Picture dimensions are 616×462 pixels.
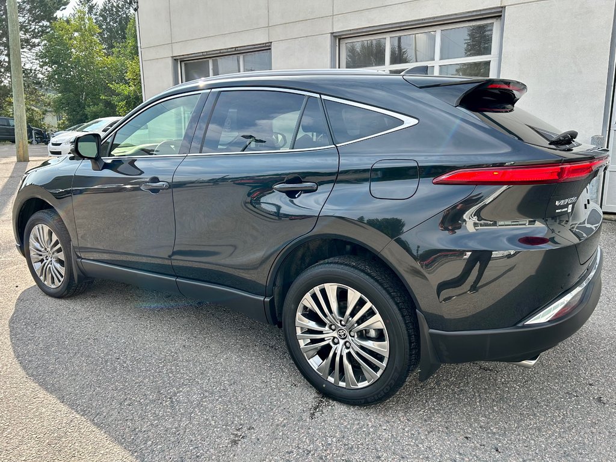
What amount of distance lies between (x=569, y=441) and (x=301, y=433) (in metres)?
1.26

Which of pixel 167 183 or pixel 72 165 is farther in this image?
pixel 72 165

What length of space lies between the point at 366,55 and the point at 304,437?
26.2 ft

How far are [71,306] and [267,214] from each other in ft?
7.60

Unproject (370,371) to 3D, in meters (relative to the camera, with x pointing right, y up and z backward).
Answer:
(0.32, -0.72, -2.34)

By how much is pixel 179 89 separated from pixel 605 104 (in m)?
6.31

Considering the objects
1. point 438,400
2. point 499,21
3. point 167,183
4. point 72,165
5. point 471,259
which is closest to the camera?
point 471,259

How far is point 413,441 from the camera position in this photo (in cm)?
217

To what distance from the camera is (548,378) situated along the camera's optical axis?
2.69m

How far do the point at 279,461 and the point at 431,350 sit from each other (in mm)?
855

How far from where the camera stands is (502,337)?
204 cm

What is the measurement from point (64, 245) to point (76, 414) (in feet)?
5.86

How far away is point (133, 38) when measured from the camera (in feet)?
125

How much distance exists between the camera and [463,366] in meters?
2.84

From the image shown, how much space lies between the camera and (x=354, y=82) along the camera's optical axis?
2.46m

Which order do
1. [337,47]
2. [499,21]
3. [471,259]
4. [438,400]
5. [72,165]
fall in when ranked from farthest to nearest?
[337,47] > [499,21] > [72,165] > [438,400] > [471,259]

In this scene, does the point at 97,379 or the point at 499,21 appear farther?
the point at 499,21

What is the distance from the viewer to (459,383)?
104 inches

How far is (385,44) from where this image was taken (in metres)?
8.52

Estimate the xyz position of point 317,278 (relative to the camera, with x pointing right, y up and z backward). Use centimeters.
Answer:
(5, -25, -239)

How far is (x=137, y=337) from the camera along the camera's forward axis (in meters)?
3.30

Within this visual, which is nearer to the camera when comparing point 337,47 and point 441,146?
point 441,146

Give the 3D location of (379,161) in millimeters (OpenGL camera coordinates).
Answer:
(347, 336, -2219)
